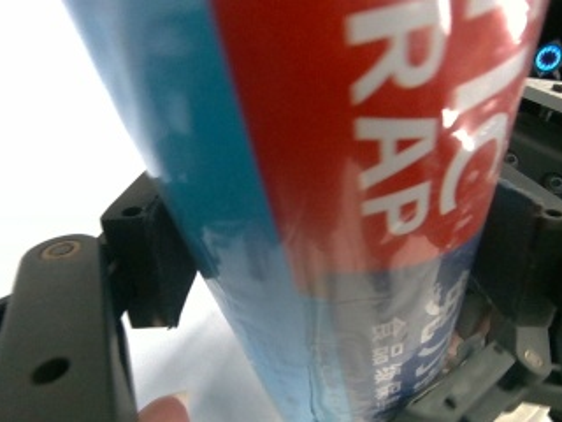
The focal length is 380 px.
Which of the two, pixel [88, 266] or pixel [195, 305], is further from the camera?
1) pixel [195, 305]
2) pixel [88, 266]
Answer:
1)
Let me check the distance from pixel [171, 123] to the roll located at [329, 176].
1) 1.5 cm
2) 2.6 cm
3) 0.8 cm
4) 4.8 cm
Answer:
2)
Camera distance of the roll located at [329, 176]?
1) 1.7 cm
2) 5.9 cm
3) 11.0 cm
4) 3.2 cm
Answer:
2)
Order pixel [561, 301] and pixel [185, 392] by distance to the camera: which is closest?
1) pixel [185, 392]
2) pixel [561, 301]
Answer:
2)
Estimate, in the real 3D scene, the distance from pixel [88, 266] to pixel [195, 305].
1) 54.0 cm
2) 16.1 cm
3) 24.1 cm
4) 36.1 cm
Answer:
2)
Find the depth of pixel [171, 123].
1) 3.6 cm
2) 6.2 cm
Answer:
2)
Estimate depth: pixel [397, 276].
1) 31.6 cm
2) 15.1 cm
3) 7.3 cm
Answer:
3)
